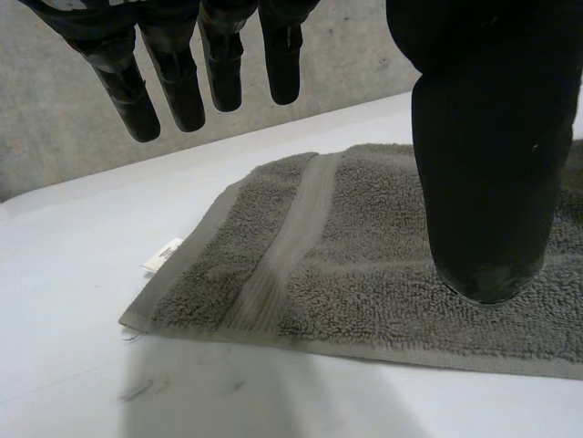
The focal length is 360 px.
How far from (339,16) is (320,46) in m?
0.07

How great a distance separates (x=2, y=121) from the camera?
1.940 ft

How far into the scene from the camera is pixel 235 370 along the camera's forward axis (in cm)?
18.2

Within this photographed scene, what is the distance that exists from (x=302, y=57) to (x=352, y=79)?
0.392 ft

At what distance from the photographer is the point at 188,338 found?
0.21 meters

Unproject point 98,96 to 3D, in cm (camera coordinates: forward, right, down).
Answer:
(62.2, -33.9, -22.0)

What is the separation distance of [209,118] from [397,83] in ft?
1.38

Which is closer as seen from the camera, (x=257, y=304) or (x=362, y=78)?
(x=257, y=304)

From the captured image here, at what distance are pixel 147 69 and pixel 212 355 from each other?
0.59 m

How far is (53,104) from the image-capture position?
0.60 m

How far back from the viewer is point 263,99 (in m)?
0.71

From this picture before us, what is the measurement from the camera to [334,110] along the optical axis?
2.492 ft

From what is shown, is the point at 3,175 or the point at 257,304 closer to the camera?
the point at 257,304

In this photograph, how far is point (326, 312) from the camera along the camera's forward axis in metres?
0.20

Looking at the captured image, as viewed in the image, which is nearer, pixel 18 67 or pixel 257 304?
pixel 257 304

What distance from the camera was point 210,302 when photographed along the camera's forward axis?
22.6 cm

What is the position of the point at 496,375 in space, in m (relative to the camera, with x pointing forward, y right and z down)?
(0.152, 0.088, 0.066)

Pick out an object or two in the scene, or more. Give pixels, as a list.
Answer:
- white label (162, 255)
- towel (346, 265)
